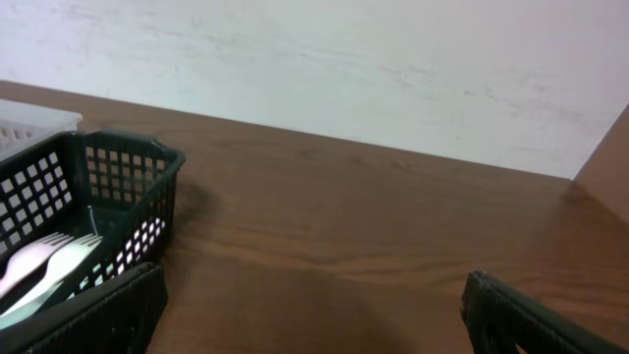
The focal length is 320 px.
pixel (x=202, y=104) camera distance - 0.58 metres.
estimated 3D distance, pixel (x=266, y=237) to pixel (x=202, y=104) - 0.34 metres.
pixel (x=394, y=39) camera range - 0.52 metres.
pixel (x=266, y=237) range from camera - 0.36 metres.
pixel (x=371, y=313) or pixel (x=523, y=254) farther away - Pixel (x=523, y=254).
Euclidean pixel (x=523, y=254)–pixel (x=371, y=313) - 0.25 metres.
